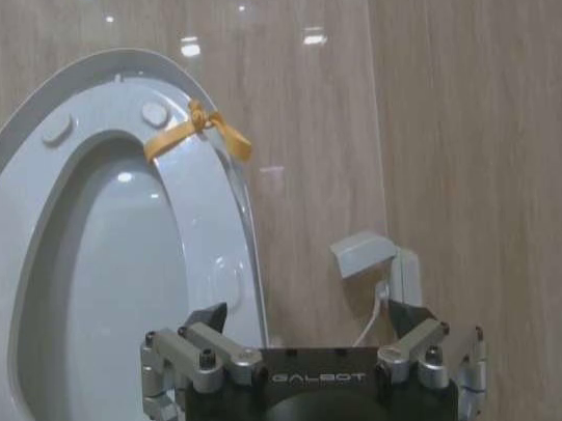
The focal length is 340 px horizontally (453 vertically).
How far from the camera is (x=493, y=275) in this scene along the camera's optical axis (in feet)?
1.55

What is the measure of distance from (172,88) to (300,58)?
367 mm

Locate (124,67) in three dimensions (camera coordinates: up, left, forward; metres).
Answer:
(0.162, 0.237, 0.516)

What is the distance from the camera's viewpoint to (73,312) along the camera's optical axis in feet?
1.48

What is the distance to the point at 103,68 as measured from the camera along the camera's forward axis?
20.17 inches

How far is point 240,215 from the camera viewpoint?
1.376 ft

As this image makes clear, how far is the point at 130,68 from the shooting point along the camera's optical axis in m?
0.52

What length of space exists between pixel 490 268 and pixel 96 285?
0.56m

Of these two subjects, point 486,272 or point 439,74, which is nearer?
point 486,272

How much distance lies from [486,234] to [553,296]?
12.0 cm

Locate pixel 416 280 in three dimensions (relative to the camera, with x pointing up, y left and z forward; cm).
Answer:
(-9.9, -25.6, 62.3)

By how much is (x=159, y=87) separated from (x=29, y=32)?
469mm

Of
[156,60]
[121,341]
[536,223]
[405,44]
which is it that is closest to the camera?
[536,223]

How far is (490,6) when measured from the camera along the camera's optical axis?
43.1 centimetres

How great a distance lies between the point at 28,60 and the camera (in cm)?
73.5

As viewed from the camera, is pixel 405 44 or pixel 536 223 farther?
pixel 405 44

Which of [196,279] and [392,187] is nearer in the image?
[196,279]

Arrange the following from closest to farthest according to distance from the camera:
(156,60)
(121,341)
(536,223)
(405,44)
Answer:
(536,223) < (121,341) < (156,60) < (405,44)

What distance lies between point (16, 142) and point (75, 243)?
0.13 metres

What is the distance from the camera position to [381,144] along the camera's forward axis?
75.7 centimetres

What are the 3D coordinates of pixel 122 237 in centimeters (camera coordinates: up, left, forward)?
(-2.8, 21.7, 46.8)

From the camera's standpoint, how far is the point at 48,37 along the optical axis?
0.74m

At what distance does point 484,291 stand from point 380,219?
274mm
